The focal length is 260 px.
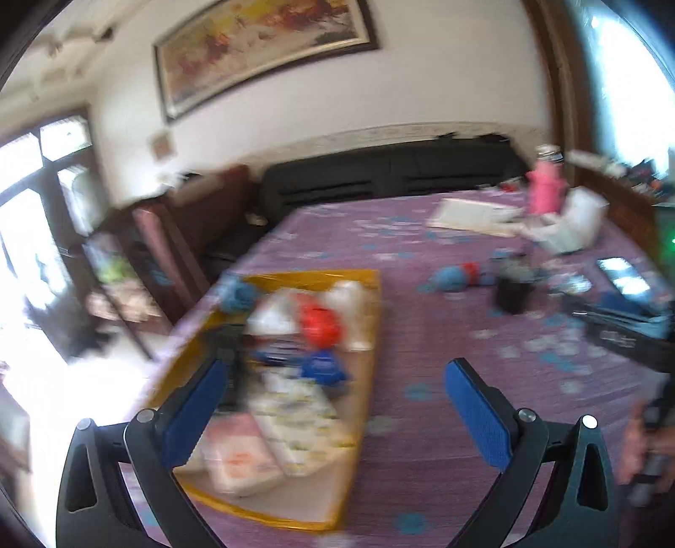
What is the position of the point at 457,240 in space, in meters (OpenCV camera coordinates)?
(0.237, -0.084, 0.465)

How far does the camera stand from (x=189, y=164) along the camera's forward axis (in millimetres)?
1891

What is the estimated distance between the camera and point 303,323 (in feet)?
0.937

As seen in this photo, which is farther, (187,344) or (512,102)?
(512,102)

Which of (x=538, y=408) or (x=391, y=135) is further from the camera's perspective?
(x=391, y=135)

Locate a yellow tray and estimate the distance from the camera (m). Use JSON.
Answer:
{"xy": [371, 320], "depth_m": 0.273}

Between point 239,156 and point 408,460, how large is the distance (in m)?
2.169

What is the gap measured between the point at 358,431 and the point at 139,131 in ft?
10.033

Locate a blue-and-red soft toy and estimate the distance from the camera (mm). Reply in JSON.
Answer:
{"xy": [455, 276], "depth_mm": 338}

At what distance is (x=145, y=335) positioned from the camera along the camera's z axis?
5.449ft

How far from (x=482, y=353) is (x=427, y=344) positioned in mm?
66

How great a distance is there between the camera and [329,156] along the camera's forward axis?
5.067 feet

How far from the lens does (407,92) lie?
4.357 ft

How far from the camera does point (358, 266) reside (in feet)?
1.448

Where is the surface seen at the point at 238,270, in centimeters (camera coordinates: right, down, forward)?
(-20.5, -2.7, 51.7)

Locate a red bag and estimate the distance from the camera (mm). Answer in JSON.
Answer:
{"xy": [320, 325], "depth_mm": 269}

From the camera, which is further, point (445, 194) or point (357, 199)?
point (357, 199)

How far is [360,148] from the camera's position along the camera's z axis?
154.0 cm

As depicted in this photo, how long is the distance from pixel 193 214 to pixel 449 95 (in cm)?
178.2

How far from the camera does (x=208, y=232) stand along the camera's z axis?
4.548 ft
